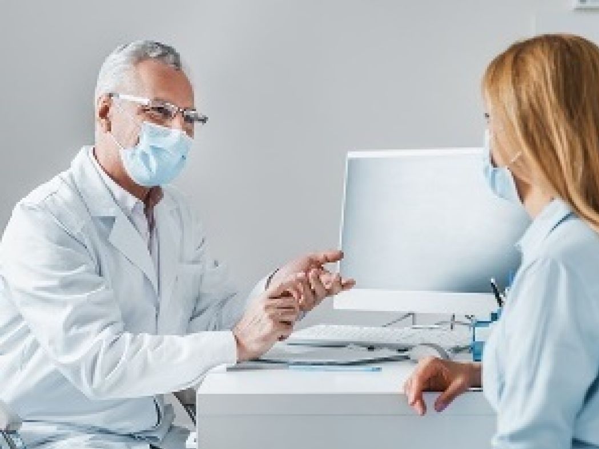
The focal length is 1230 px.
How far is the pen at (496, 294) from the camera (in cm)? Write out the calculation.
Edges: (491, 278), (502, 306)
Physical span across the line of sight ≈ 5.9 cm
Span in pixels = √((502 - 491)² + (306 - 278)²) = 30 px
Depth = focal length · physical span / span in pixels = 1230 · 5.9 / 30 = 241.9 cm
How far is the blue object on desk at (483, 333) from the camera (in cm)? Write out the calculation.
Edges: (499, 307), (477, 361)
Physical span across the line of sight ≈ 10.5 cm
Span in pixels = √((499 - 477)² + (361 - 307)²) = 58 px
Depth = focal length · physical span / span in pixels = 1230 · 10.5 / 58 = 222.7 cm
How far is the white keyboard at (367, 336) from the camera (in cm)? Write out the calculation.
Edges: (289, 336), (471, 337)
Physical span across the line of sight ≈ 38.0 cm
Span in pixels = √((471 - 289)² + (337 - 336)²) = 182 px
Depth = focal length · physical span / span in pixels = 1230 · 38.0 / 182 = 256.8 cm
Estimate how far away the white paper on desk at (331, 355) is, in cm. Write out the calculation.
Edges: (262, 356), (409, 356)
Physical span across the line of sight ≈ 27.6 cm
Span in pixels = 409 - 262 = 147 px
Depth = focal length · physical span / span in pixels = 1230 · 27.6 / 147 = 230.9 cm
